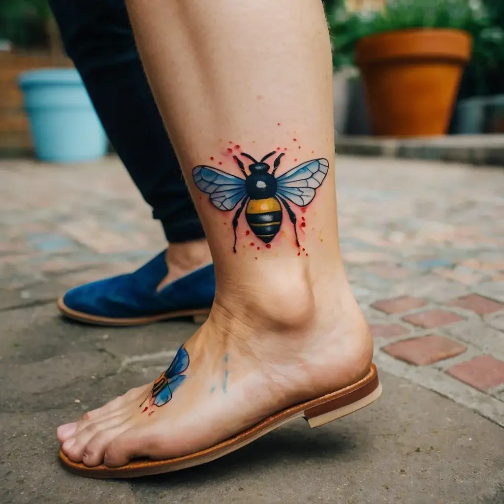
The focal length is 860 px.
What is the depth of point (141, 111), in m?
0.886
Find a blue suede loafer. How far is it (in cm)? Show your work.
Position in the image: (142, 296)
Opposite edges: (59, 307), (214, 289)
Span in pixels = √((214 − 59)² + (307 − 289)²) = 156 px
Real span ≈ 16.6 cm
Depth = focal length × real span ÷ span in pixels = 860 × 16.6 ÷ 156 = 91.5 cm
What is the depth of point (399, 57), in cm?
264.7
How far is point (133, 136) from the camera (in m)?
0.895
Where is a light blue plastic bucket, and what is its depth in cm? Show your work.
Position in the image: (62, 116)
Opposite edges: (38, 70), (85, 160)
Span in pixels = √((85 − 38)² + (160 − 70)²) = 102 px
Real span ≈ 31.6 cm
Depth = focal length × real span ÷ span in pixels = 860 × 31.6 ÷ 102 = 266.4 cm
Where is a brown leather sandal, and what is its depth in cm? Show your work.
Position in the image: (231, 444)
Opposite edges: (69, 469), (379, 392)
Span in pixels = √((379 − 69)² + (469 − 392)²) = 319 px
Real span ≈ 25.5 cm
Depth = focal length × real span ÷ span in pixels = 860 × 25.5 ÷ 319 = 68.7 cm
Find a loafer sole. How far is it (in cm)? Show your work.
Position in the image: (131, 321)
Opposite edges: (60, 311), (206, 317)
Span in pixels = √((206 − 60)² + (317 − 311)²) = 146 px
Real span ≈ 15.6 cm
Depth = focal length × real span ÷ span in pixels = 860 × 15.6 ÷ 146 = 91.9 cm
